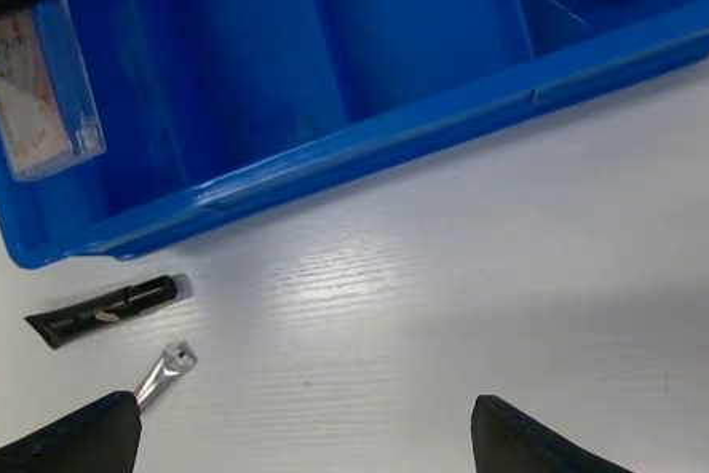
**Measure the sideways offset of the blue divided bin at 261,77 from the jaws. I need it in inches.**
1.3 in left

**The slim black tube at 63,325, left or right of the fingertips, and how much in inches?**
6.1 in left

**Along the gripper's pointing direction, how far is the fingertip plane from the blue divided bin at 261,77 in inches?**
Approx. 9.6 in

**how far ahead of the gripper tips is the slim black tube at 63,325 along its axis
I need it in inches.**
Approx. 6.4 in

